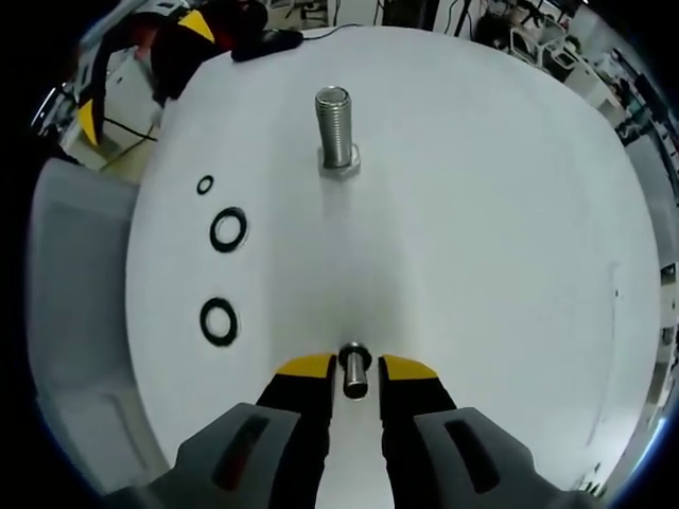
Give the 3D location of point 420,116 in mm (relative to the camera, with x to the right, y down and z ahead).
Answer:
(67, -132, 170)

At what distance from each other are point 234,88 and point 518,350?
0.393m

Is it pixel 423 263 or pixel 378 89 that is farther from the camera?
pixel 378 89

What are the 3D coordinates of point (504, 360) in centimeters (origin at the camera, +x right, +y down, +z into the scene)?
(11.7, 7.5, 12.5)

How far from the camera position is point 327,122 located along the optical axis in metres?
0.107

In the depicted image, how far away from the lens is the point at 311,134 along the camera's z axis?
0.546 feet

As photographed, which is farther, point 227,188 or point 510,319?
point 227,188

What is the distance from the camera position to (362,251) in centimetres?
14.5

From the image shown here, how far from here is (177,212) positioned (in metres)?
0.157

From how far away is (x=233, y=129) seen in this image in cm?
17.3

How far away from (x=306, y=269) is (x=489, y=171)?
172mm

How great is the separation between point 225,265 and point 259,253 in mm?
29

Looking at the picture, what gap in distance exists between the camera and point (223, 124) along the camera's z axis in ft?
0.578

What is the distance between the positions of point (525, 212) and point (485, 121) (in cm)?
10.7

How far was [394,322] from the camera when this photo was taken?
135mm

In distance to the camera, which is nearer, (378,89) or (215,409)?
(215,409)

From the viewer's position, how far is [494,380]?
0.401ft

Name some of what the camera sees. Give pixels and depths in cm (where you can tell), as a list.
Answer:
- small bolt (354,370)
- large bolt (334,127): 11.0 cm
